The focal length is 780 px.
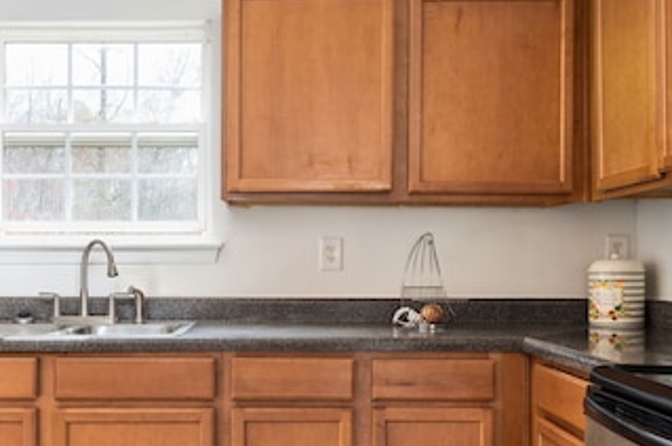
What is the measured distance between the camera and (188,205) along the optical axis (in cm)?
307

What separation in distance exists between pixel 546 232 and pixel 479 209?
27 centimetres

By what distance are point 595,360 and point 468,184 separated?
931 millimetres

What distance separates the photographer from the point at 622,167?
2544 mm

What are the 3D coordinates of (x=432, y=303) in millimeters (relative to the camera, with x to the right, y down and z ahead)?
(350, 297, 2902)

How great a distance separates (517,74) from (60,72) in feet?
5.77

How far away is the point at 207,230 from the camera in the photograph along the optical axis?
301 centimetres

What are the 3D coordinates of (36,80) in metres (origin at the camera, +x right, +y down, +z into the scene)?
(-1.20, -0.57, 3.04)

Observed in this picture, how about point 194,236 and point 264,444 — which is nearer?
point 264,444

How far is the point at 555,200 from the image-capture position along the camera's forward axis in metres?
2.83

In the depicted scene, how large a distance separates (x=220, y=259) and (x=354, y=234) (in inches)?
20.8

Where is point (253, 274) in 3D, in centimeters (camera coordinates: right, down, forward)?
(-32, 20, 299)

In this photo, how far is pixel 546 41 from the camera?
9.11 feet

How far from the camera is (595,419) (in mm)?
1835

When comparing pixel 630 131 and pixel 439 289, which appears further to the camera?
pixel 439 289

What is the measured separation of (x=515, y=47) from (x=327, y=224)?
928mm

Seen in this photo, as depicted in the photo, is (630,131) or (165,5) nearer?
(630,131)

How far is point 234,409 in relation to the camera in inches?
93.5

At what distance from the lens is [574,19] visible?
278cm

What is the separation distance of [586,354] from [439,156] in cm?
94

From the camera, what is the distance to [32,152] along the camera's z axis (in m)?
3.04
